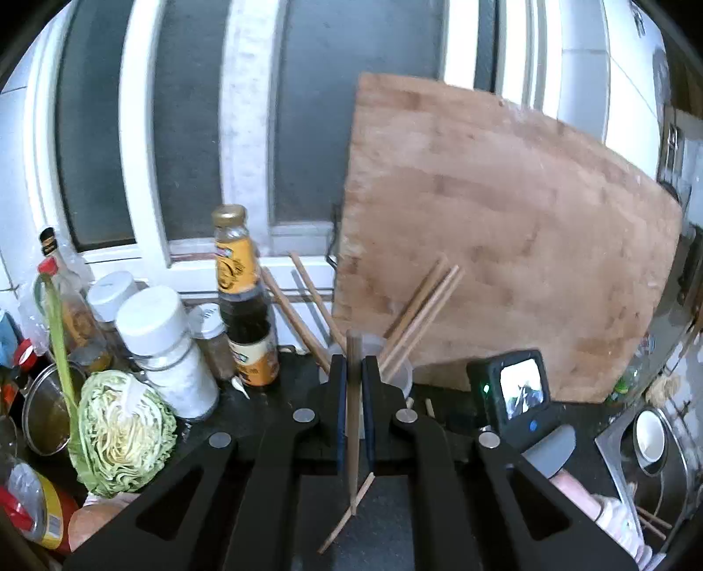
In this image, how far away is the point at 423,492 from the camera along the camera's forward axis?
0.158ft

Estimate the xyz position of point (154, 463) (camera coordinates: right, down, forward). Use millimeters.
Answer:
(-231, 203, 210)

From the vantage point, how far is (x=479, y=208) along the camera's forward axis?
0.844 ft

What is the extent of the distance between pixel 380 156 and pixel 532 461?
1.020 ft

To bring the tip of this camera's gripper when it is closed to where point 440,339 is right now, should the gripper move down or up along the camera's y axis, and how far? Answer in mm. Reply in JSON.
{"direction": "down", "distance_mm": 26}

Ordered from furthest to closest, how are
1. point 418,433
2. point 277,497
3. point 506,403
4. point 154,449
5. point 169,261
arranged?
point 169,261 > point 154,449 > point 506,403 > point 418,433 > point 277,497

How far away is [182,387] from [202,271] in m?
0.151

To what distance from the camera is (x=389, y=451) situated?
0.067 m

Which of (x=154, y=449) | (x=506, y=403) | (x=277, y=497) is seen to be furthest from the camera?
(x=154, y=449)

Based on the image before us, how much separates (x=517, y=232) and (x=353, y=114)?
220 millimetres

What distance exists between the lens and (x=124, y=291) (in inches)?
9.38

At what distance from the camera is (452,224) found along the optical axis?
0.272 metres

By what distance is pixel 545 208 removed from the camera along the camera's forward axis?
235 mm

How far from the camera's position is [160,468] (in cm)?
21.4

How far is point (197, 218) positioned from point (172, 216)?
1.42 inches

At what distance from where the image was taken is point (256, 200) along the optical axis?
0.975 ft

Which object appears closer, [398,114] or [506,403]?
[506,403]

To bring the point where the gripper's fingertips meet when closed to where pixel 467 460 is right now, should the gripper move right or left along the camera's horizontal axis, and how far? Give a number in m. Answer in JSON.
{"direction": "right", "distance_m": 0.034}

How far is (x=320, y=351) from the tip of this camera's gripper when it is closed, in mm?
131

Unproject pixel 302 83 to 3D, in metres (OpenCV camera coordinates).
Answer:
(-0.051, -0.231, 0.229)

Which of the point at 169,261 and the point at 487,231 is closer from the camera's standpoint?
the point at 487,231

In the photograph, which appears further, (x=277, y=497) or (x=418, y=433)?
(x=418, y=433)

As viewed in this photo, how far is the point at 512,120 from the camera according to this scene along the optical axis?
203 mm

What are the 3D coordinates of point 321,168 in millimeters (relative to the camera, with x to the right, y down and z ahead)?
(-36, -158, 317)

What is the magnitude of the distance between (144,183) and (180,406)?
0.870 ft

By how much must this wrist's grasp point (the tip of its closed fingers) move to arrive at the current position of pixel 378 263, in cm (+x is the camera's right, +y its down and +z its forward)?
(3.4, -6.9, 18.0)

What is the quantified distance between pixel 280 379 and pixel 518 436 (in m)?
0.308
